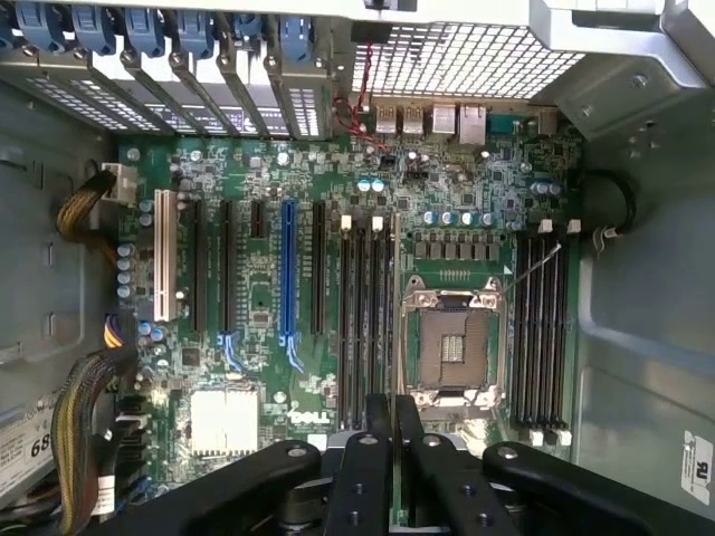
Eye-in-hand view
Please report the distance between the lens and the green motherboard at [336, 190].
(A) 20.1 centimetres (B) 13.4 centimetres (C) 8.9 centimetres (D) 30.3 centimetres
(D) 30.3 centimetres
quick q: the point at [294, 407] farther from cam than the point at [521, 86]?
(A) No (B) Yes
(B) Yes
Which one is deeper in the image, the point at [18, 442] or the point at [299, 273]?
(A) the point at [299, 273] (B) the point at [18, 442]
(A) the point at [299, 273]
